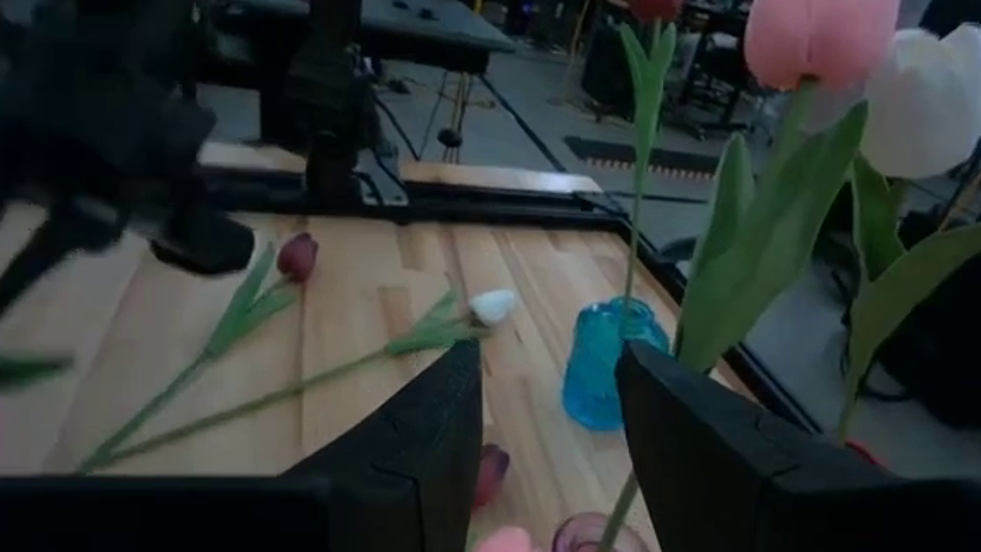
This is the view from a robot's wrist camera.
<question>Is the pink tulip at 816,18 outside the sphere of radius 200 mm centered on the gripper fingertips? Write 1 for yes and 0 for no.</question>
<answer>0</answer>
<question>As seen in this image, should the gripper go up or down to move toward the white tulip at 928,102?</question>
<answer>up</answer>
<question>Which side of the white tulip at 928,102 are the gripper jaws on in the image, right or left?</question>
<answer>left</answer>
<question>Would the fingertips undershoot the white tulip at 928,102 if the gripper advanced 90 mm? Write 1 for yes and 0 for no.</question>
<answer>0</answer>
